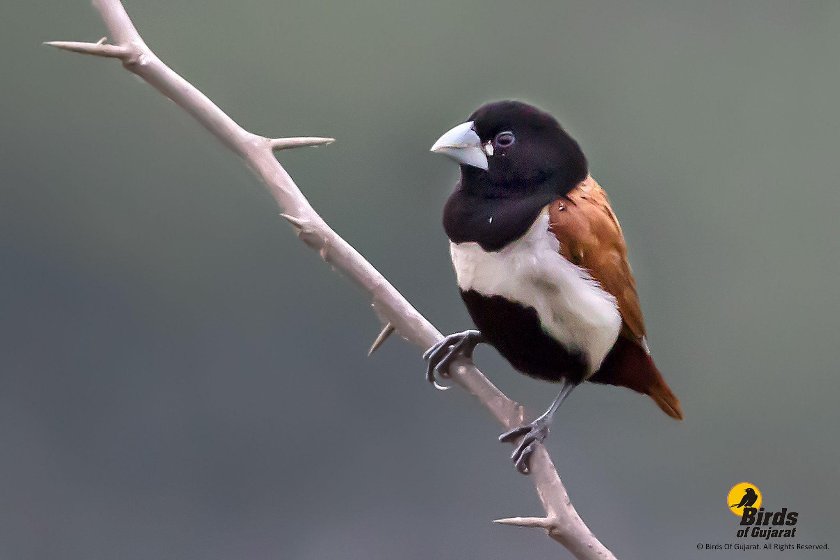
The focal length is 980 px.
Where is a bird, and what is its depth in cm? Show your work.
Pixel: (539, 264)
Edges: (489, 103), (580, 383)
Apparent span = √((580 − 489)² + (383 − 103)²) = 294 px
Physical span ≈ 7.1 cm
Distance = focal length × physical span / apparent span = 980 × 7.1 / 294 = 23.7 cm
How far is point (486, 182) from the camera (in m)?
0.238
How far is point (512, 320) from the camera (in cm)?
23.7
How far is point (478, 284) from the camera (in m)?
0.237
